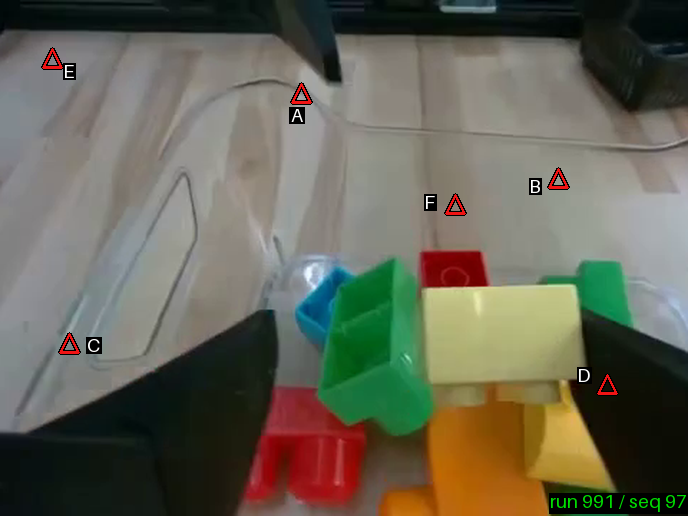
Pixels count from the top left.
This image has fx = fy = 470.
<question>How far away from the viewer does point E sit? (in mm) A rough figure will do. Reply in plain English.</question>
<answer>From where the picture was taken, point E is about 414 millimeters away.</answer>
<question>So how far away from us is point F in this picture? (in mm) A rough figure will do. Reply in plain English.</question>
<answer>From the viewpoint of this photo, point F is 292 millimeters away.</answer>
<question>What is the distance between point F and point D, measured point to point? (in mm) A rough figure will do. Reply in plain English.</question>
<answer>Point F and point D are 218 millimeters apart.</answer>
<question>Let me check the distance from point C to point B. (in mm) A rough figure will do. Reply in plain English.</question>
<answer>Measured point to point, point C and point B are 302 millimeters apart.</answer>
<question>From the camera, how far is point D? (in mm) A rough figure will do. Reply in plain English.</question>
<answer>Relative to the camera, point D sits at a depth of 83 millimeters.</answer>
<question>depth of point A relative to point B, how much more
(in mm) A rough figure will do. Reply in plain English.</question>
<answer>Taking point B as the reference, point A is farther away by 69 millimeters.</answer>
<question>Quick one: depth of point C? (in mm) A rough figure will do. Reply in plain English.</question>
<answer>Along the camera's viewing axis, point C is 246 millimeters out.</answer>
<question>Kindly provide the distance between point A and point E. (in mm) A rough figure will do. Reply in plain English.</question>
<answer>Straight-line distance, point A to point E: 222 millimeters.</answer>
